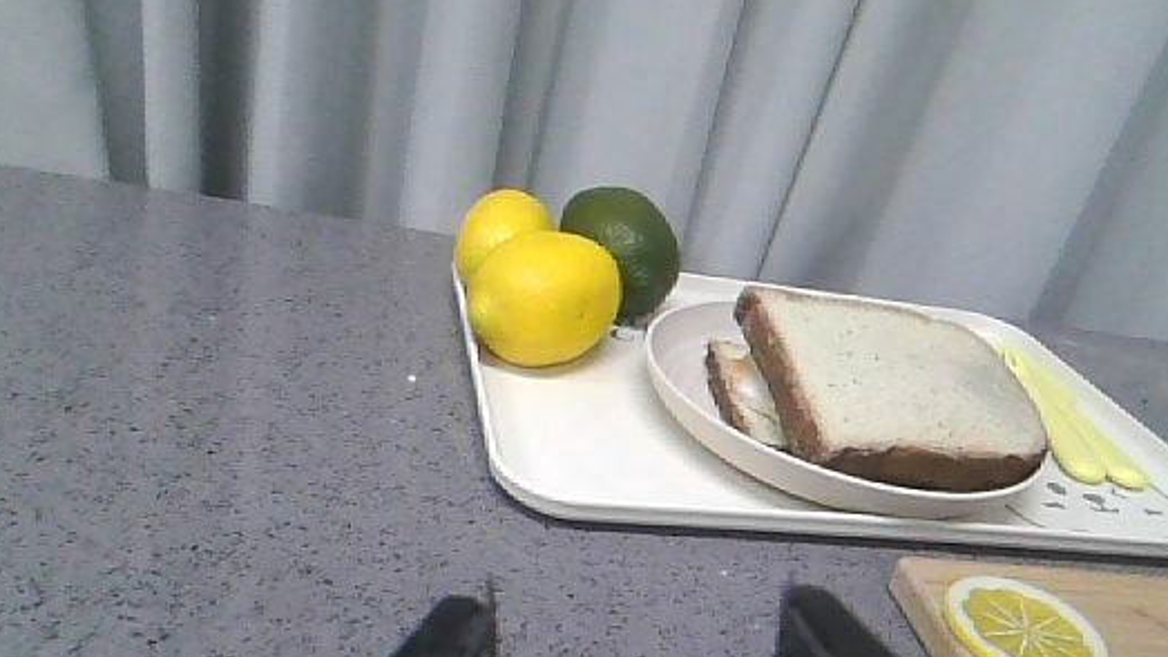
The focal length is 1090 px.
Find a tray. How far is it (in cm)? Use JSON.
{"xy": [588, 445], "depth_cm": 48.5}
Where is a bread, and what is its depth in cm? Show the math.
Location: (889, 394)
Opposite edges: (758, 370), (1039, 421)
Apparent size = √((1039 − 758)² + (421 − 370)²) = 286 px
Actual size ≈ 13.8 cm
Depth = focal length × actual size ÷ apparent size = 1090 × 13.8 ÷ 286 = 52.6 cm
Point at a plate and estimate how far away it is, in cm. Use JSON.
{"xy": [677, 338], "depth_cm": 57.7}
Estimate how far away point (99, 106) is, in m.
0.613
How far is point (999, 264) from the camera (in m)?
0.790
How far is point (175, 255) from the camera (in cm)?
56.8
